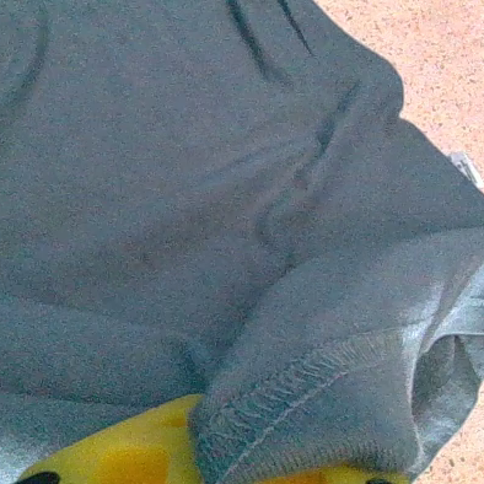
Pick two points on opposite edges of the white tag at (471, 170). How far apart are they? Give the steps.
Actual size ≈ 2.8 cm
Edges: (455, 154), (483, 182)
Apparent size = sqrt((483 - 455)^2 + (182 - 154)^2) = 40 px
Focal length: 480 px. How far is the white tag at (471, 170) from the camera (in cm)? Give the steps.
Distance from the camera = focal length * actual size / apparent size = 480 * 2.8 / 40 = 33.6 cm
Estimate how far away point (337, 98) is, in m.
0.317
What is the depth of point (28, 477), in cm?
6.4
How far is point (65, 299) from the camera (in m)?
0.228
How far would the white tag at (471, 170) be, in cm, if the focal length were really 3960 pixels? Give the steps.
Distance from the camera = focal length * actual size / apparent size = 3960 * 2.8 / 40 = 277.2 cm
